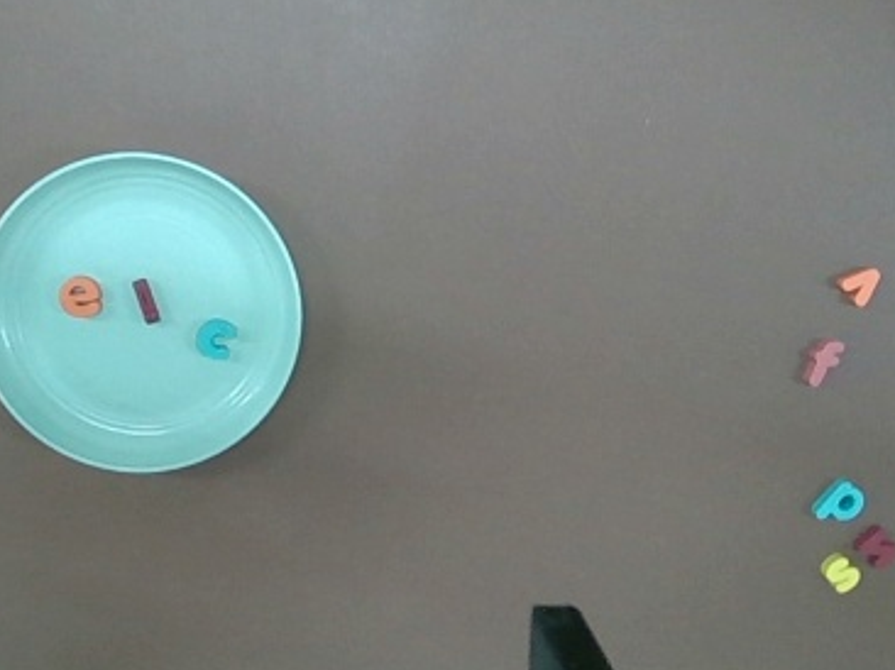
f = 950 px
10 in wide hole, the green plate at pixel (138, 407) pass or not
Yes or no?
Yes.

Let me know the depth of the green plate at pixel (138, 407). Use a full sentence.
Looking through the camera, the green plate at pixel (138, 407) is about 60 cm away.

